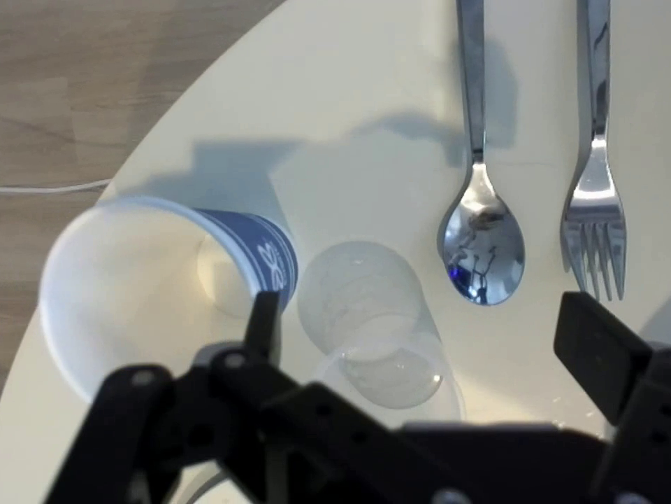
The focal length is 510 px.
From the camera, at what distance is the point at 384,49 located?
0.27 meters

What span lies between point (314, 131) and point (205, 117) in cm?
6.5

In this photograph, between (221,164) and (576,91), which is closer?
(576,91)

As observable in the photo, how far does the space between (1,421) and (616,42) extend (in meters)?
0.44

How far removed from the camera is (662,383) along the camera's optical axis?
0.339 feet

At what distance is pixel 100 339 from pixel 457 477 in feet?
0.58

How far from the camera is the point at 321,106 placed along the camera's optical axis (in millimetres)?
280

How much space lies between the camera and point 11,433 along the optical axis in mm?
354

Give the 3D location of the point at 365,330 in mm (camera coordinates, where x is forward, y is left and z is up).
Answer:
(294, -17, -45)

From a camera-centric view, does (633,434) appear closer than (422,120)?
Yes

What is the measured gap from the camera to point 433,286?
0.28 meters

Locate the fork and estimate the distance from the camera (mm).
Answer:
(596,189), 255 mm

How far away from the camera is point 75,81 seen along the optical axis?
3.798 feet

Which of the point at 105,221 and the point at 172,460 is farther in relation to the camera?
the point at 105,221

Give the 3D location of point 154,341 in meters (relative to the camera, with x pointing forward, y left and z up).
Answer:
(0.238, 0.085, -0.042)

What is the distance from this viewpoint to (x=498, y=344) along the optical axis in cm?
28.2

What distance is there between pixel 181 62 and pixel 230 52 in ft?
2.99

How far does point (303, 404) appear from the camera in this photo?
0.09 m
